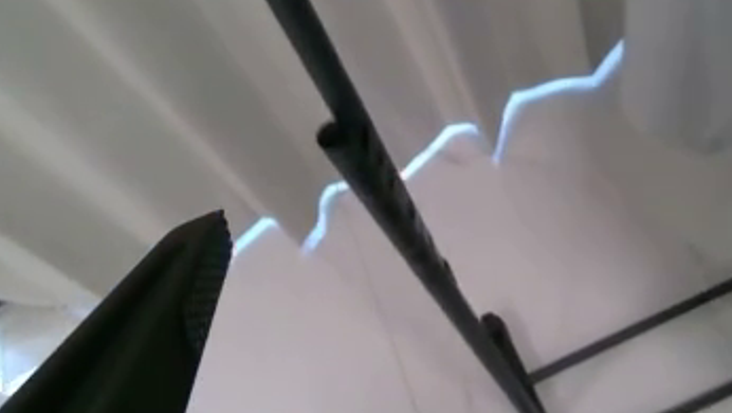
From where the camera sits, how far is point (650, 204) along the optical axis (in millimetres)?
1155

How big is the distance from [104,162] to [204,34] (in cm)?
28.4

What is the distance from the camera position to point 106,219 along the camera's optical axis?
1334 millimetres

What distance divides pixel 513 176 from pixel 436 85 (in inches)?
8.75

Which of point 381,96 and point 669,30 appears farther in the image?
point 381,96

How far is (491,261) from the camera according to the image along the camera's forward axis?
3.974 feet

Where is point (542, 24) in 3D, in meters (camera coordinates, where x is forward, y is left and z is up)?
(1.237, -0.322, 0.328)

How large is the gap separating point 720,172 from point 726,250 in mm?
153

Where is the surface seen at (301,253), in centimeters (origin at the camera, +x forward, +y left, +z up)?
(137.3, 12.2, -9.4)

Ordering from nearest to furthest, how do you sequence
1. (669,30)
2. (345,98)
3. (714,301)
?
(345,98) < (669,30) < (714,301)

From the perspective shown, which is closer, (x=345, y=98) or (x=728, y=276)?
(x=345, y=98)

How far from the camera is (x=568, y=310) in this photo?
3.633ft

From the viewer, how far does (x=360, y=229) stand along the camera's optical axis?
4.446 feet

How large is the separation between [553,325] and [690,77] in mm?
513

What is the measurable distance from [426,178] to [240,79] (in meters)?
0.408

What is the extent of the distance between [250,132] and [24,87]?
0.345 metres

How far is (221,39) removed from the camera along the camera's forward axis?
111.0 centimetres

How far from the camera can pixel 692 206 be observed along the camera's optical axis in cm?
112.3

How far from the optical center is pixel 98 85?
3.576 ft

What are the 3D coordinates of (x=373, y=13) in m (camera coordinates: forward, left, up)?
(1.133, -0.016, 0.309)

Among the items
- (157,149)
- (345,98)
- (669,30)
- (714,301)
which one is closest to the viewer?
(345,98)

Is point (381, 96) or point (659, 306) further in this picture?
point (381, 96)

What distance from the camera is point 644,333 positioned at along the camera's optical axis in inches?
40.74
